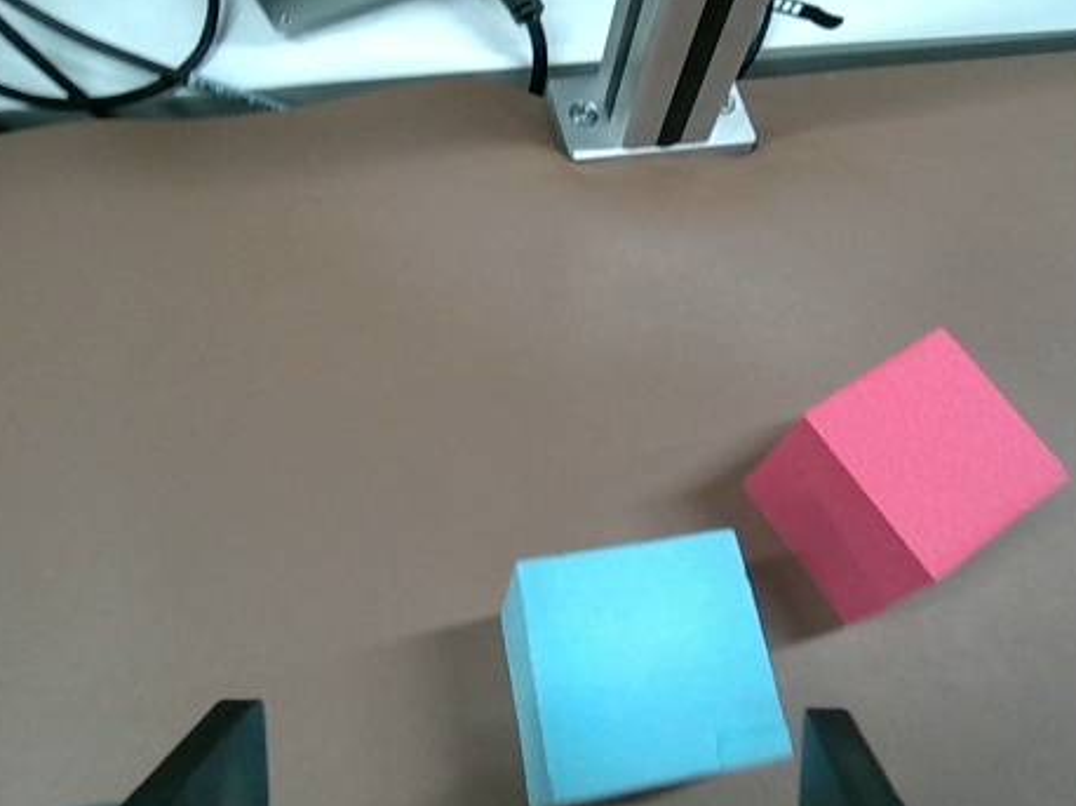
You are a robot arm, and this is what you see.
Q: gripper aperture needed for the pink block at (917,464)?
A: 8.2 centimeters, roughly.
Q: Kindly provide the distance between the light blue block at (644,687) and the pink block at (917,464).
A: roughly 10.5 centimeters
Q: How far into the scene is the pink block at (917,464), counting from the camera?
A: It's about 26.5 centimeters away.
